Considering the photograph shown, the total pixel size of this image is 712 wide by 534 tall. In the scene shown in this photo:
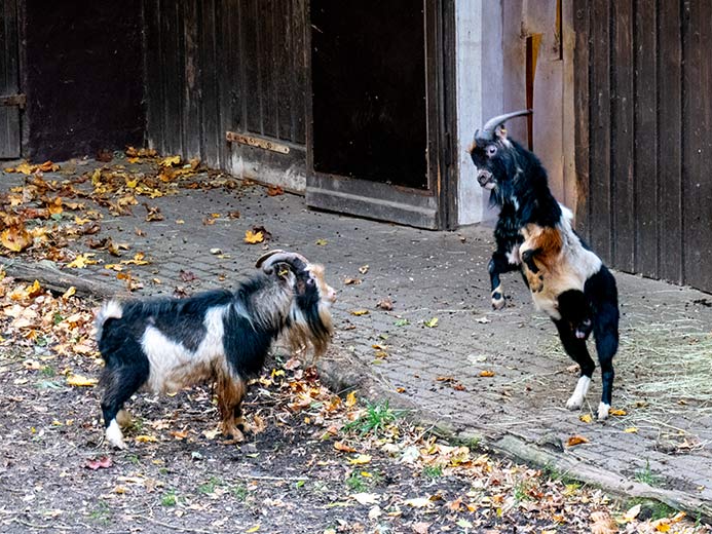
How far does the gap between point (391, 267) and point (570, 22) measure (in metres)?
2.11

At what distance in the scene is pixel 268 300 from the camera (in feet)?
33.9

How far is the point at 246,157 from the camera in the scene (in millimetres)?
19562

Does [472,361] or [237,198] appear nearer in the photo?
[472,361]

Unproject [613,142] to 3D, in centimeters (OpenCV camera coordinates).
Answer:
(174, -84, 1447)

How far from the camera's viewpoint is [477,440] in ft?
32.3

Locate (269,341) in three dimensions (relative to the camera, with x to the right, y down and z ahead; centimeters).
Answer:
(-42, 36, 1041)

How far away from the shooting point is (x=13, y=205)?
1756cm

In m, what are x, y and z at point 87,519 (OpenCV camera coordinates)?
(-1.11, 1.04, 8.85)

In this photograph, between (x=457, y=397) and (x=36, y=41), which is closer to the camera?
(x=457, y=397)

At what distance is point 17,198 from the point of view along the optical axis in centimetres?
1787

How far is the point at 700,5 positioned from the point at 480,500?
5162 millimetres

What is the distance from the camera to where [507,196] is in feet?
33.9

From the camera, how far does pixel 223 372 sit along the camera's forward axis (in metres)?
10.3

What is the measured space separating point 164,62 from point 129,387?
36.5 feet

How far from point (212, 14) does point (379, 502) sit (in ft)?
36.4

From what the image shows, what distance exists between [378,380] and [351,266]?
3.96 m

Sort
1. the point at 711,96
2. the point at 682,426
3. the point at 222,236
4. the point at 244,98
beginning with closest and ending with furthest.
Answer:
the point at 682,426 → the point at 711,96 → the point at 222,236 → the point at 244,98

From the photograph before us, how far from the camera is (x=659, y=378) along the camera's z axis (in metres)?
11.2

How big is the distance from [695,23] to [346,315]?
2838 millimetres

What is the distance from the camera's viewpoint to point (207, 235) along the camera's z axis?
16.5m

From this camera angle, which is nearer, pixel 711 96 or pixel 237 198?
pixel 711 96

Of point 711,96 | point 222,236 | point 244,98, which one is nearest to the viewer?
point 711,96
